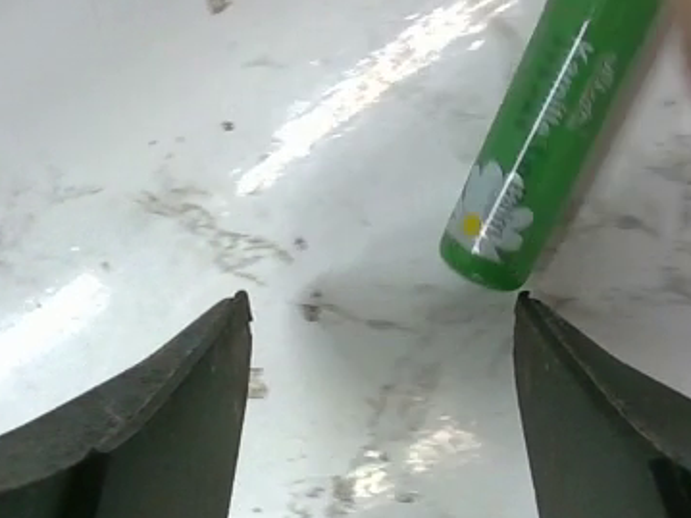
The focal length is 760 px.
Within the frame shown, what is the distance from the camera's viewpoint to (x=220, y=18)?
0.541ft

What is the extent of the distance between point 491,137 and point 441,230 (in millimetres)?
26

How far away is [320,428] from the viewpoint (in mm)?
176

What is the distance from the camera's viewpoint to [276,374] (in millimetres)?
177

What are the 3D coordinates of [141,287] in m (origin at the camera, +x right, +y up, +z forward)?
(-0.049, -0.007, 0.185)

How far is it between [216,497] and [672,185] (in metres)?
0.099

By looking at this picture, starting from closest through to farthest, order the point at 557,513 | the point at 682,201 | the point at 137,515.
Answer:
the point at 137,515 → the point at 557,513 → the point at 682,201

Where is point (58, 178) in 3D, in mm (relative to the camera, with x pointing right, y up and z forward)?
(-70, 20, 187)

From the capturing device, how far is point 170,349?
0.120 m

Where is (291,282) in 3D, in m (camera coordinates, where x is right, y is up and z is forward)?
(-0.012, -0.005, 0.171)

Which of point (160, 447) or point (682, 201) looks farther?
point (682, 201)

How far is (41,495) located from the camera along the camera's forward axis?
0.064m

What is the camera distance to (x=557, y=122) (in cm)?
13.1

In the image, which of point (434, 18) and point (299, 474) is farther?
point (299, 474)

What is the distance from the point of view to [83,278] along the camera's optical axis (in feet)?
0.624

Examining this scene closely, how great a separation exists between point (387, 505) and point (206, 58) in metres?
0.108

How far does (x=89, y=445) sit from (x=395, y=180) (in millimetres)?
91

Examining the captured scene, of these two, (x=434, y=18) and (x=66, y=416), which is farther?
(x=434, y=18)

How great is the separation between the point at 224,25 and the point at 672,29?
0.093 meters

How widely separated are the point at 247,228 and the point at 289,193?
0.044 ft

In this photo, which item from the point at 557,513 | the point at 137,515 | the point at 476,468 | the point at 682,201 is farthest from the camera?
the point at 476,468

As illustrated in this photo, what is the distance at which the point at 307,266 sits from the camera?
0.169 meters

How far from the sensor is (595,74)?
129mm
